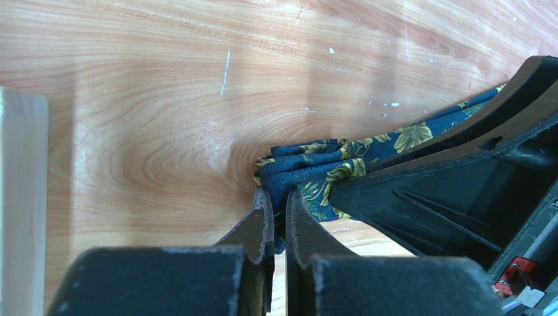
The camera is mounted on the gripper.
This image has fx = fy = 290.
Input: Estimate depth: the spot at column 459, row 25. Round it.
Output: 24 cm.
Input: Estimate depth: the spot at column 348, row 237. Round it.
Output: 21 cm.
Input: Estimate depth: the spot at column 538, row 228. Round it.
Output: 11 cm.
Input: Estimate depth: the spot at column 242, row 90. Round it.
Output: 15 cm.
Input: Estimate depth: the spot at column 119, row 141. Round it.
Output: 12 cm.
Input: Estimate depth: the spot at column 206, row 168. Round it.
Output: 15 cm.
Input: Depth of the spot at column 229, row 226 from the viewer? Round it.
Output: 16 cm.
